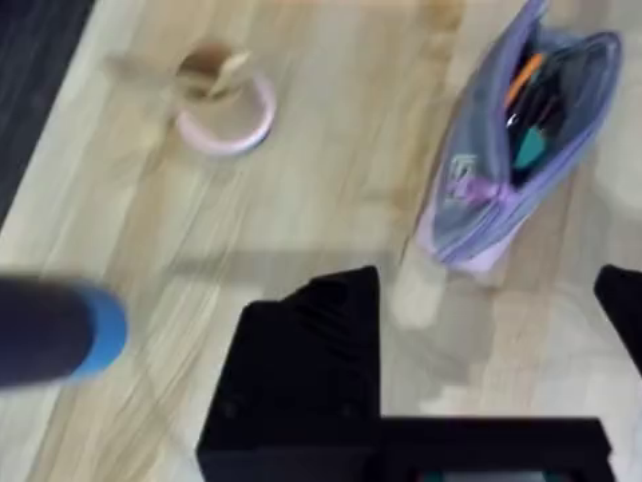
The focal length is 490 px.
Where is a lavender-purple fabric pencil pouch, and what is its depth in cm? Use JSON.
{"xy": [468, 180], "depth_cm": 35.9}
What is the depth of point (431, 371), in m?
0.406
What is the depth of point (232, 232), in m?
0.407
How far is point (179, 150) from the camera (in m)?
0.413
